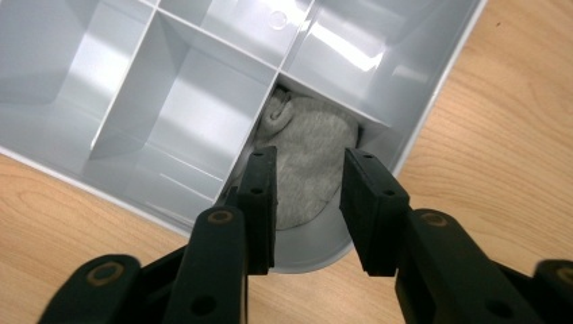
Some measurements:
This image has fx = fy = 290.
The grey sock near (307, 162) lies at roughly 15.9 centimeters from the camera.
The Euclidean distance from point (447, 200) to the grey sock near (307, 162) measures 11.2 centimeters.
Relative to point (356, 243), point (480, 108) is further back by 11.1 centimeters.
